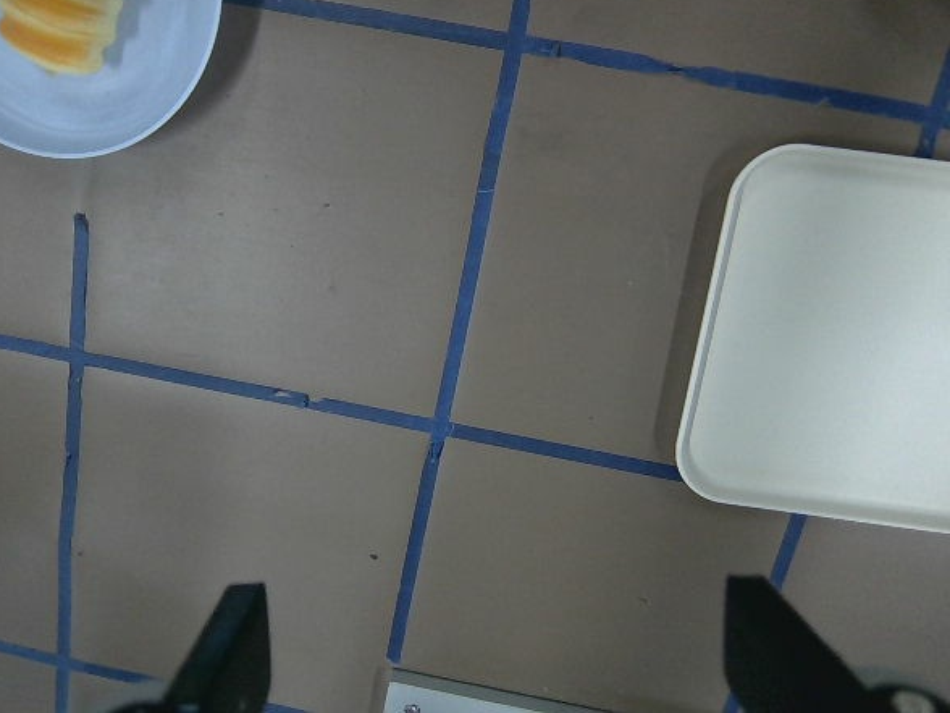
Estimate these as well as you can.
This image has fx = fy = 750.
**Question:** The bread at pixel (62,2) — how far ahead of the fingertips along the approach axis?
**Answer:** 25.9 centimetres

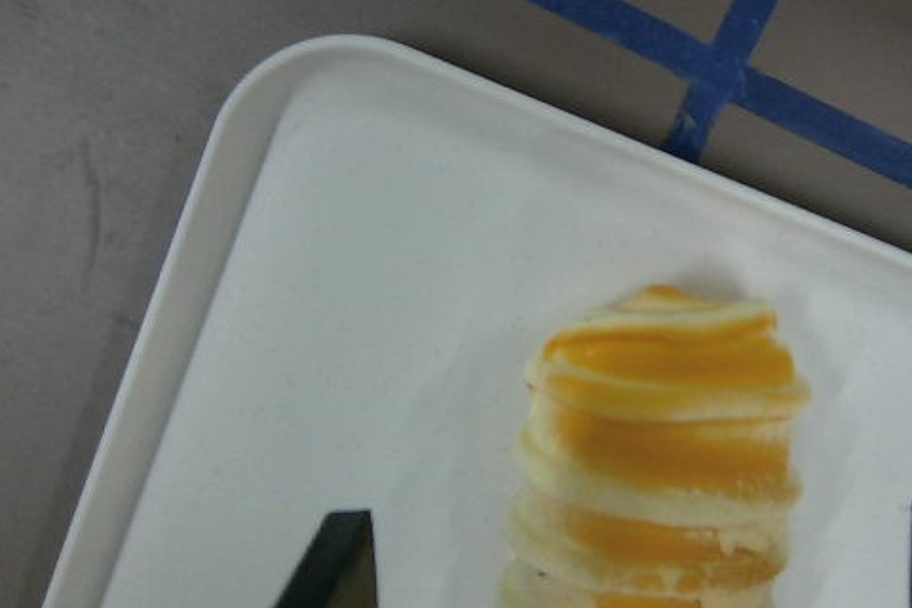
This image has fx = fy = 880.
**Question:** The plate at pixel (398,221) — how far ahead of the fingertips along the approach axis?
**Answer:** 6.6 centimetres

